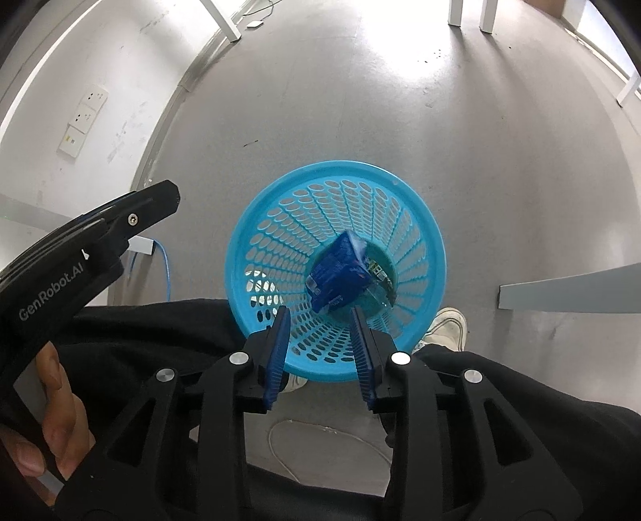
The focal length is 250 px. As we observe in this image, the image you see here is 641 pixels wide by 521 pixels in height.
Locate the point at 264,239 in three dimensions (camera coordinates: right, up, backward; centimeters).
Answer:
(-8.0, 2.0, -34.8)

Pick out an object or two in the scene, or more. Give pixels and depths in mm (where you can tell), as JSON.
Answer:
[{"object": "light blue perforated waste basket", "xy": [281, 224], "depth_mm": 362}, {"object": "thin white cord", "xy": [270, 443]}, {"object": "dark blue snack wrapper", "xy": [340, 273], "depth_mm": 443}]

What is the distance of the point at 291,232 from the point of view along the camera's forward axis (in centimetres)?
39.7

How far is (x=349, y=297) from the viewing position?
47.4cm

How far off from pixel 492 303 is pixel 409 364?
487mm

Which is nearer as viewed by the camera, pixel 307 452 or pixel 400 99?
pixel 307 452

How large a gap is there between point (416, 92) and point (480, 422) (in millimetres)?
739

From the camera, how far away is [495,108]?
47.8cm

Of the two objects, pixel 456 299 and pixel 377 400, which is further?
pixel 456 299

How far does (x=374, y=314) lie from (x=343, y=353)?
0.180m

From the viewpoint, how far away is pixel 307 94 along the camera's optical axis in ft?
2.048

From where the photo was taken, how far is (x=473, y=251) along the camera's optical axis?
1.472 ft

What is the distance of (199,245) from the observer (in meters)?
0.617

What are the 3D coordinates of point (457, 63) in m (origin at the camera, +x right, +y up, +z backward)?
(0.452, 0.619, -0.526)

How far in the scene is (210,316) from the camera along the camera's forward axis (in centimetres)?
27.5

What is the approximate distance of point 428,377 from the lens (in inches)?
2.57

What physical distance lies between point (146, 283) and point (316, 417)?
642 millimetres
